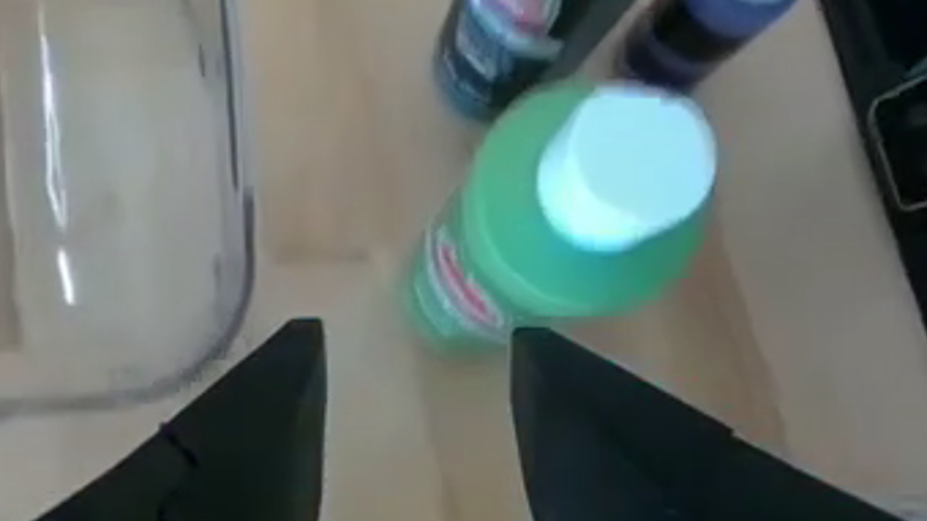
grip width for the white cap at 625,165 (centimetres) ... 3
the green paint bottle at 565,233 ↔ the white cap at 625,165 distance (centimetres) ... 2
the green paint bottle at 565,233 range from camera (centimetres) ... 17
